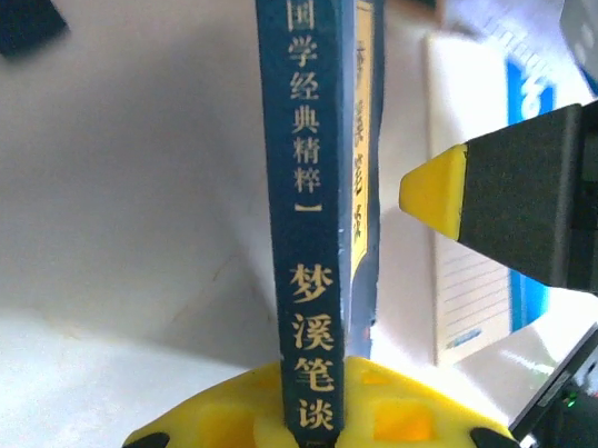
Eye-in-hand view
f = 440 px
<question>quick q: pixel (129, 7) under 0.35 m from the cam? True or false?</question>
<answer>true</answer>
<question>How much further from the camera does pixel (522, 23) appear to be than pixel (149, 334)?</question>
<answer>Something like 0.108 m.</answer>
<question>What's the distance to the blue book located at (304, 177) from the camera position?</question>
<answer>About 0.055 m from the camera.</answer>
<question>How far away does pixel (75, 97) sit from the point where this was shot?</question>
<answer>Pixel (75, 97) sits about 0.150 m away.</answer>
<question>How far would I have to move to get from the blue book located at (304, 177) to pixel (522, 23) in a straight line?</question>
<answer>Straight line: 0.296 m.</answer>
